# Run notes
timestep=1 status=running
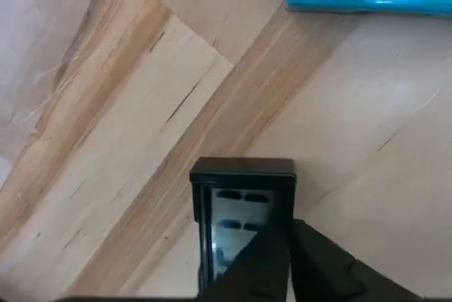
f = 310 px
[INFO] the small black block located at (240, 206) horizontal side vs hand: left
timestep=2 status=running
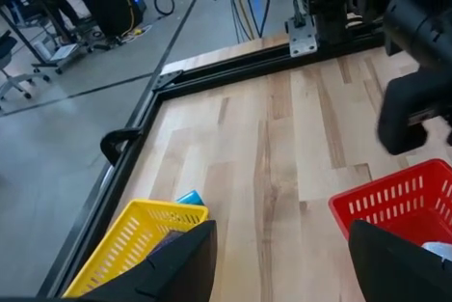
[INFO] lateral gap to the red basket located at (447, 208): right by 16 centimetres
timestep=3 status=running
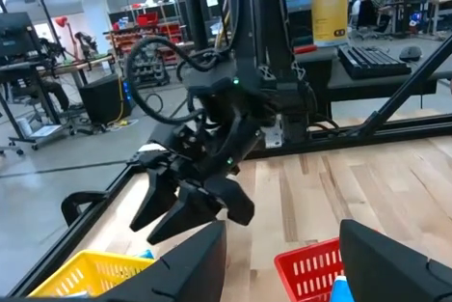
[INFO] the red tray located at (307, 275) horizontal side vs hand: right
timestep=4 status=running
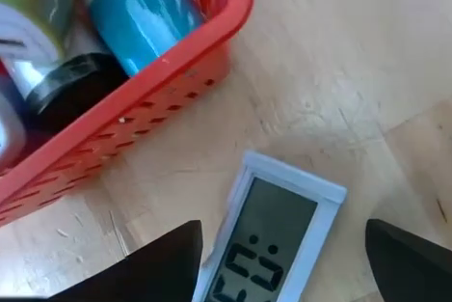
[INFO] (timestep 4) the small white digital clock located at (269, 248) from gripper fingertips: 2 centimetres
